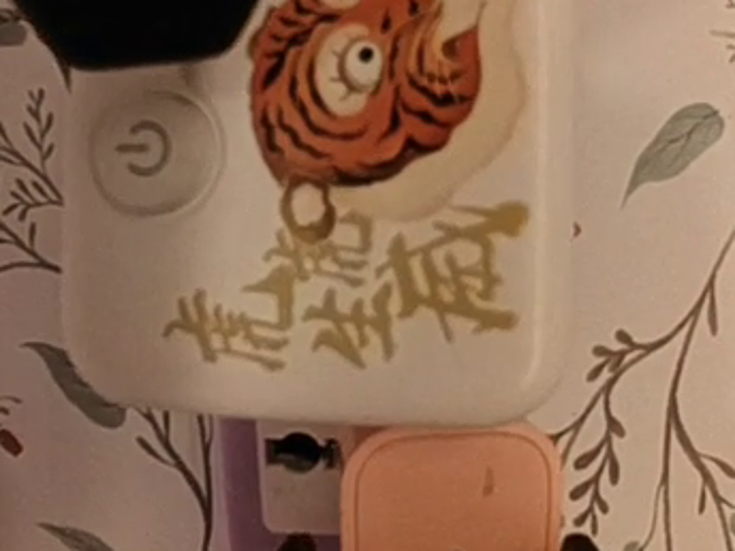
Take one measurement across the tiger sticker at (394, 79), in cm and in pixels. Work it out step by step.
True span ≈ 2.7 cm
Edge pixels: (252, 112), (519, 51)
Span in the image = √((519 − 252)² + (112 − 51)²) = 274 px
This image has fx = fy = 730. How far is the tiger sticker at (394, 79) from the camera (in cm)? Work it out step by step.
Distance from the camera = focal length × true span / span in the image = 730 × 2.7 / 274 = 7.2 cm
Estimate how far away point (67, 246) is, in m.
0.072
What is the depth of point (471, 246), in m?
0.071
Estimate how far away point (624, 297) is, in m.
0.161
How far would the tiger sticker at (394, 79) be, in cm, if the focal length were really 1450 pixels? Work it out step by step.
Distance from the camera = focal length × true span / span in the image = 1450 × 2.7 / 274 = 14.3 cm
